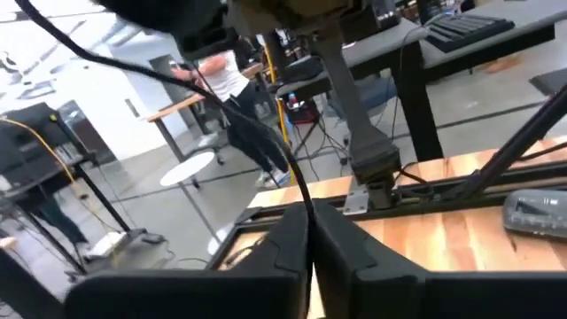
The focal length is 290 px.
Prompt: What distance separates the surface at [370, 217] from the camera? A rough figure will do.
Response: 2 ft.

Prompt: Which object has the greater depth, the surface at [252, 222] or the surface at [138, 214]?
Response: The surface at [138, 214].

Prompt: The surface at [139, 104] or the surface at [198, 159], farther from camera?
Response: The surface at [139, 104].

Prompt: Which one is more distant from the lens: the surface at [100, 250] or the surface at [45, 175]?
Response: The surface at [100, 250].

